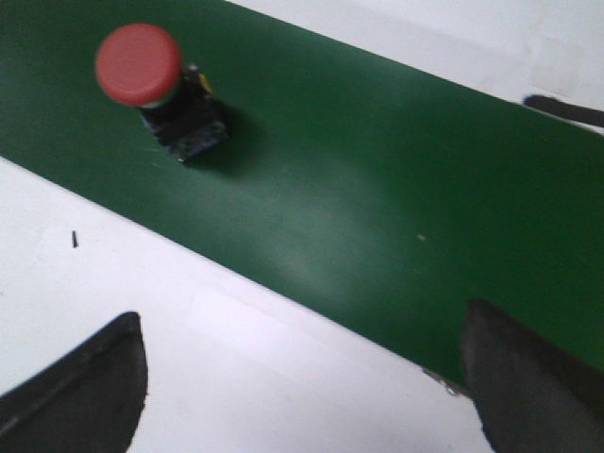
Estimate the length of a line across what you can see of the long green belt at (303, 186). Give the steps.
Physical span ≈ 14.5 cm
Edges: (268, 286), (352, 48)
Span in pixels = √((352 - 268)² + (286 - 48)²) = 252 px
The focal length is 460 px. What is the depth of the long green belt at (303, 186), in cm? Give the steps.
Distance from the camera = focal length × physical span / span in pixels = 460 × 14.5 / 252 = 26.5 cm
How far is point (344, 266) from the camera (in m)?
0.247
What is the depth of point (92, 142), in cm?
28.2
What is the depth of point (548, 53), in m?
0.333
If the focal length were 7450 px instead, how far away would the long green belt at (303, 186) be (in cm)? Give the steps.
Distance from the camera = focal length × physical span / span in pixels = 7450 × 14.5 / 252 = 428.7 cm
